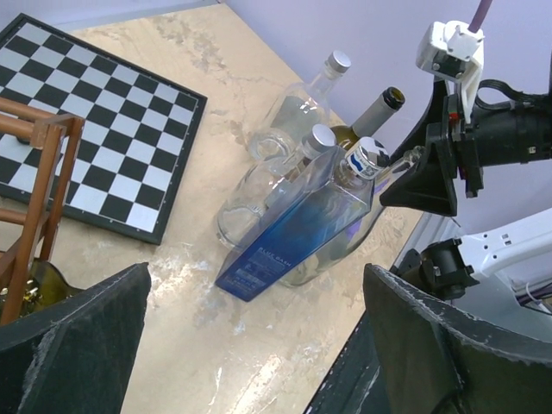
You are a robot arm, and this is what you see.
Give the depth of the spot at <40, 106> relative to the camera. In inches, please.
It's about 20.4 in away.
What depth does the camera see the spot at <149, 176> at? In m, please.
0.544 m or so.
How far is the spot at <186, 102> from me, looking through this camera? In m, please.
0.655 m or so.
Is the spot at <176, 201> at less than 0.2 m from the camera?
No.
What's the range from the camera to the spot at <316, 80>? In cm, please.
57.3 cm or so.
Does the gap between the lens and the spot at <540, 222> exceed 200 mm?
Yes.
